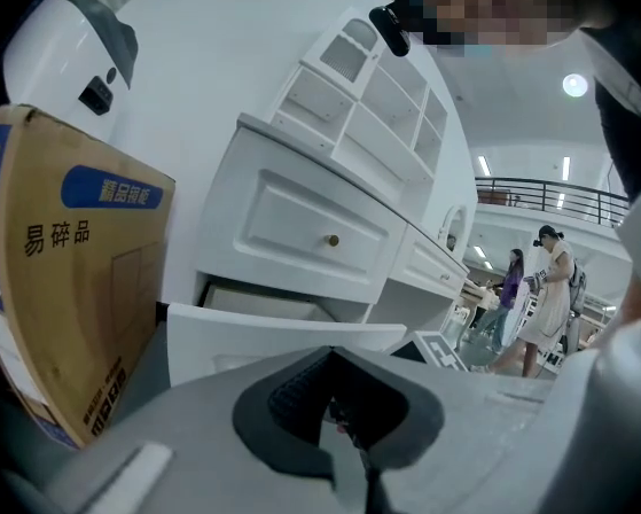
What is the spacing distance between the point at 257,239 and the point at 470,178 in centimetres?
251.3

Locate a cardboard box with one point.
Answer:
[64, 300]

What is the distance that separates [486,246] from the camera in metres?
3.963

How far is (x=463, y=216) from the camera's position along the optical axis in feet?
5.179

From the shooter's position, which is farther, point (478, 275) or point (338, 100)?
point (478, 275)

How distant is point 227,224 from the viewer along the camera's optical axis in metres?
0.220

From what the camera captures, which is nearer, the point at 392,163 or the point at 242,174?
the point at 242,174

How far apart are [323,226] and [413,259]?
0.275m

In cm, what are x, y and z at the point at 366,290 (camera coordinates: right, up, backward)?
(9.8, -7.3, -35.9)

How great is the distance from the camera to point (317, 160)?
0.248m

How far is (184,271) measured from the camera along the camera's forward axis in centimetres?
62.8

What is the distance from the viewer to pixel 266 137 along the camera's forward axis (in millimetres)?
211

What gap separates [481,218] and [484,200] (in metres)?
0.602

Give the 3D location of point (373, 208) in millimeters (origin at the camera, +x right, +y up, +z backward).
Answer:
(101, 94, -318)

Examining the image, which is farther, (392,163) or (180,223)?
(392,163)

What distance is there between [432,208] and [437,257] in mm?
1096

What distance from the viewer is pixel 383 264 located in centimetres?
36.7

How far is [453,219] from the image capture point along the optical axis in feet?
5.328
